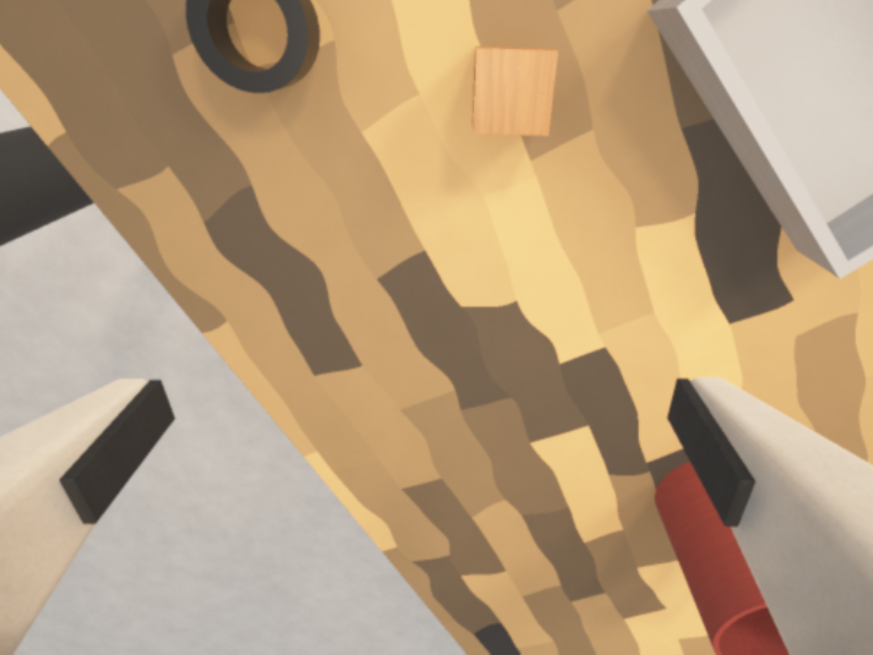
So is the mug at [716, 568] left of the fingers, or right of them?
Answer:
right
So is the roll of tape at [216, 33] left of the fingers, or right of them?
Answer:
left
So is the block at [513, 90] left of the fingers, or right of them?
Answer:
right
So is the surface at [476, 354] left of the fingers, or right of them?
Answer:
right
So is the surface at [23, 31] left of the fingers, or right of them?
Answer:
left
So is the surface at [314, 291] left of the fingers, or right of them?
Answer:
left
